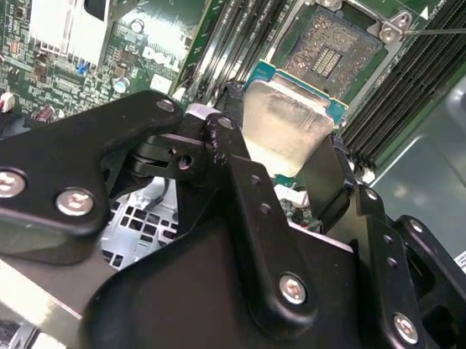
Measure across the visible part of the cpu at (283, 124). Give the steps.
Real size: about 3.9 cm
Edges: (243, 103), (318, 144)
Size in the image = sqrt((318 - 243)^2 + (144 - 103)^2) = 85 px
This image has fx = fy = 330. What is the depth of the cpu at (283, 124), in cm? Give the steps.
Depth = focal length * real size / size in the image = 330 * 3.9 / 85 = 15.1 cm
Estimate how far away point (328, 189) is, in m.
0.132
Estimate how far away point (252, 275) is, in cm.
6.3
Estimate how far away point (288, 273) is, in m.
0.064
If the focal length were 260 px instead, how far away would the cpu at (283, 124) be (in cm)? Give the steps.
Depth = focal length * real size / size in the image = 260 * 3.9 / 85 = 11.9 cm
